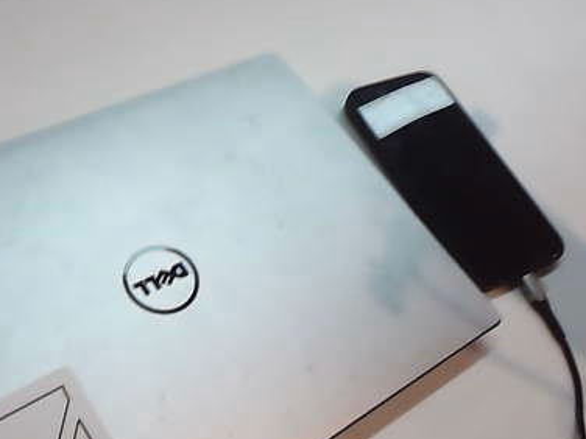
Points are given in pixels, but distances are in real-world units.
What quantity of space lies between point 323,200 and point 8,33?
0.231 m

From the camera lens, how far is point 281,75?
0.471 metres

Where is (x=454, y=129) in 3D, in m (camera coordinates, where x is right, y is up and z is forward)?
(0.109, 0.061, 0.498)

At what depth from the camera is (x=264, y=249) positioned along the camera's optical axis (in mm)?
392

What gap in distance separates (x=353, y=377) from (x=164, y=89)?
20.7cm

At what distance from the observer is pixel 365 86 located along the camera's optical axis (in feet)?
1.644

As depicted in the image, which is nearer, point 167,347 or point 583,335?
point 167,347

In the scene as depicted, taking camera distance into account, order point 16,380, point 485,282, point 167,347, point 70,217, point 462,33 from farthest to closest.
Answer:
point 462,33 → point 485,282 → point 70,217 → point 167,347 → point 16,380

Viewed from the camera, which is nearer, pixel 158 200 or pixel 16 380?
pixel 16 380

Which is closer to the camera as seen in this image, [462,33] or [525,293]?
[525,293]

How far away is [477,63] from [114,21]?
278mm

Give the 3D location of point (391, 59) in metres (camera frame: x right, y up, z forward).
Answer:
(0.073, 0.119, 0.542)

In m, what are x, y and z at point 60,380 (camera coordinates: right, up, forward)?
(-0.108, -0.075, 0.318)

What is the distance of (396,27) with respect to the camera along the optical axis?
56.3cm

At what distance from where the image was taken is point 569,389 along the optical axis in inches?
16.71

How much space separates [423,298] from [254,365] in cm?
11.0

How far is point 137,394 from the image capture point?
32.6 cm

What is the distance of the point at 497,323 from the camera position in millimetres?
413

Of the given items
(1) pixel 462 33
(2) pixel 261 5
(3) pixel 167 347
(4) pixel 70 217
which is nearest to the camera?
(3) pixel 167 347

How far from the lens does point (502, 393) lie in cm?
41.0

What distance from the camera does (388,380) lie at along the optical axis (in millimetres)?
371

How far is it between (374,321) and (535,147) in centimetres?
22.0
